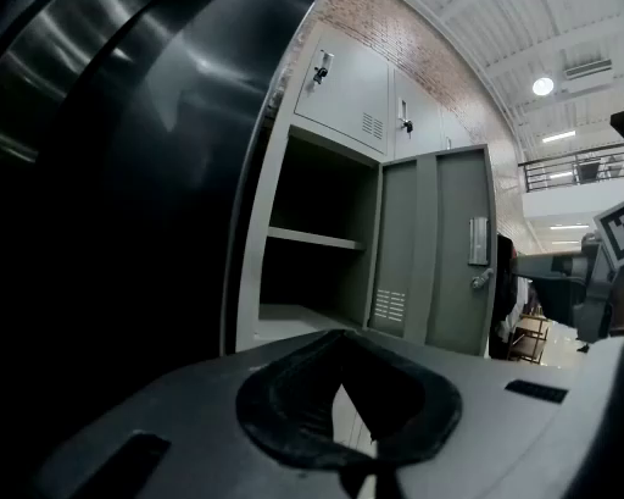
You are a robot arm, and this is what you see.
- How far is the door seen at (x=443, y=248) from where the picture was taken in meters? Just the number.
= 0.29
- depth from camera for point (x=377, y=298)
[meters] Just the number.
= 0.39
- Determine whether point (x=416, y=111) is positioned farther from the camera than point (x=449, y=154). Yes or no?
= yes
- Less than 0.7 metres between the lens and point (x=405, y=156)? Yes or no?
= yes
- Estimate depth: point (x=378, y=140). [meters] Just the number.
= 0.41
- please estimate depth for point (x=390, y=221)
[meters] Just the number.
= 0.39
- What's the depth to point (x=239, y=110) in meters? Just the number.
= 0.14
